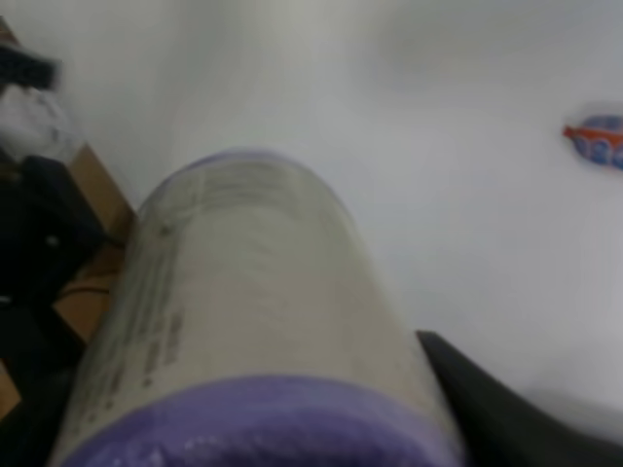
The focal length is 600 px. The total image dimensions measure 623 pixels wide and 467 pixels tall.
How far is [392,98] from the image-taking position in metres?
0.41

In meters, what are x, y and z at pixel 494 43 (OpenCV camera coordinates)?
(0.112, -0.128, 0.381)

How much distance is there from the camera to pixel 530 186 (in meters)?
0.37

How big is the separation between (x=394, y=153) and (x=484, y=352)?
0.475 ft

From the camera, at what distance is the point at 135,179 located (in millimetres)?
533

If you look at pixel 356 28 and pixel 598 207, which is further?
pixel 356 28

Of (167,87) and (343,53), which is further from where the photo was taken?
(167,87)

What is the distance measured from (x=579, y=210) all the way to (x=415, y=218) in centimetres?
10.1

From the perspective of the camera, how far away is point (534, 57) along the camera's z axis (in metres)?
0.37

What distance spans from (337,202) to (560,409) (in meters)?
0.20

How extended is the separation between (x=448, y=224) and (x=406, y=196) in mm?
35

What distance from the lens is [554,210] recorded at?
35.8 cm

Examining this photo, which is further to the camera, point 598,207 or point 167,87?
point 167,87

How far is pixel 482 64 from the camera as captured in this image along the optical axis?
38.4 centimetres

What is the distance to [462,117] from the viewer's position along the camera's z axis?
0.39 m

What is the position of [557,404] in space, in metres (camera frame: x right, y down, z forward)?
(0.140, 0.093, 0.352)

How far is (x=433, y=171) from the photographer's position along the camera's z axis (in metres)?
0.40
